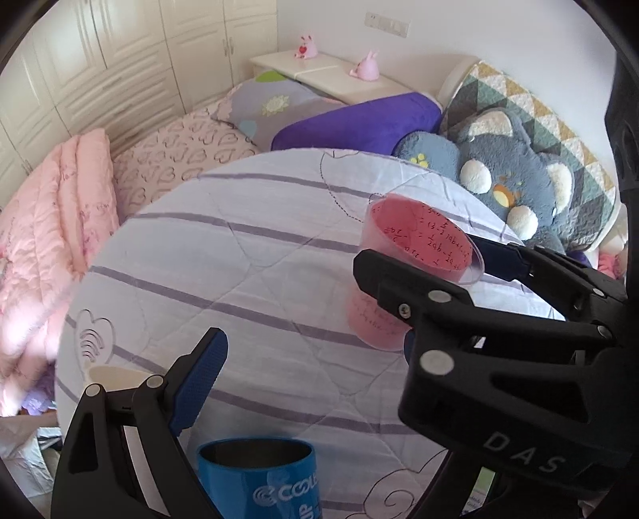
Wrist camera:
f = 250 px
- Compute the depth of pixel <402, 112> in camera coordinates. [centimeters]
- roughly 56.8 centimeters
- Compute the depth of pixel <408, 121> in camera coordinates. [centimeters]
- roughly 57.2 centimeters
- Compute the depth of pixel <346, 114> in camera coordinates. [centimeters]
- roughly 52.7 centimeters
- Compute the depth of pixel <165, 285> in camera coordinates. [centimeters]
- roughly 17.0 centimeters
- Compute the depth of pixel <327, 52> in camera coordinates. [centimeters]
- roughly 105.8 centimeters
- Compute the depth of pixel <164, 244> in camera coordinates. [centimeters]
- roughly 18.6 centimeters
